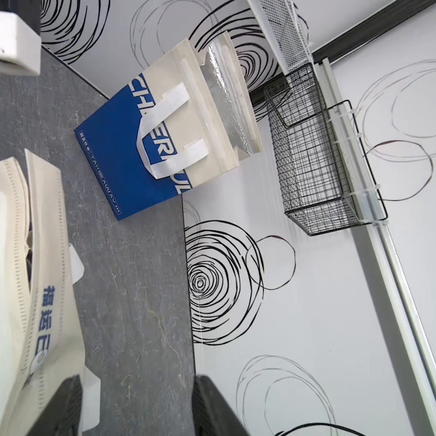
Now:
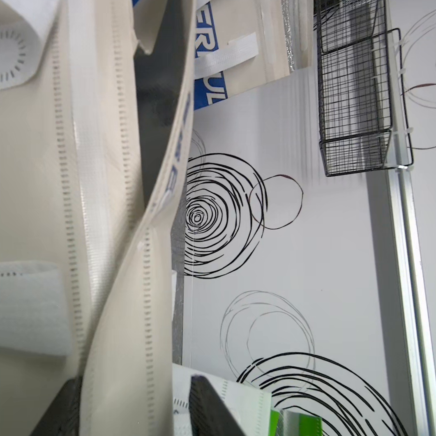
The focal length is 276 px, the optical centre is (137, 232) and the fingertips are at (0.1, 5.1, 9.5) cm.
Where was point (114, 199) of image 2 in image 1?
[16, 351]
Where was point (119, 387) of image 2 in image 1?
out of view
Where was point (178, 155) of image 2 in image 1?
[47, 325]
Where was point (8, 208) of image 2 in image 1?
out of view
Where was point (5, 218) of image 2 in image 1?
out of view
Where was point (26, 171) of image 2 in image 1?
out of view
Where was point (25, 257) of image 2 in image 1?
out of view
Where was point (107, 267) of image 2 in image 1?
[7, 404]
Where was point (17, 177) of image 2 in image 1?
out of view
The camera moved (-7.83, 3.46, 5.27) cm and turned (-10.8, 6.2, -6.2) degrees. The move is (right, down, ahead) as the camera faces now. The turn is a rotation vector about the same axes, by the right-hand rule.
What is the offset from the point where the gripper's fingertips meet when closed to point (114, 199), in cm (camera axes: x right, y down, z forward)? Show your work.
In image 1: (16, 351)
Lens distortion: small
With the camera's turn undone = (16, 351) rotated by (10.8, -6.2, 6.2) degrees = (-23, 283)
Disparity in x = -23 − 114 = -137 px
Pixels from centre = -23 − 137 = -160 px
Depth = (focal length × move right − pixels from centre × move ahead) ÷ disparity = (276 × (-7.83) − (-160) × 5.27) ÷ (-137) = (-2161.08 − (-843.2)) ÷ (-137) = -1317.88 ÷ (-137) = 9.6 cm
Right of the camera = (x − centre x) × depth ÷ focal length = (114 − 137) × 9.6 ÷ 276 = -0.8 cm
Down from the camera = (y − centre y) × depth ÷ focal length = (199 − 232) × 9.6 ÷ 276 = -1.1 cm
Offset = (right, down, depth) − fingertips = (-0.8, -1.1, 9.6) − (0.1, 5.1, 9.5) = (-0.9, -6.2, 0.1) cm
Would the fingertips close on that exact spot? no
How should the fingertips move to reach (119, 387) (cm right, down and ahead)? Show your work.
In image 1: out of view, so can't triangulate
Estimated depth ≈ 8.9 cm
Right of the camera ≈ -0.6 cm
Down from the camera ≈ 4.7 cm
Offset = (right, down, depth) − fingertips = (-0.6, 4.7, 8.9) − (0.1, 5.1, 9.5) = (-0.7, -0.4, -0.6) cm
Would the fingertips close on that exact spot? yes
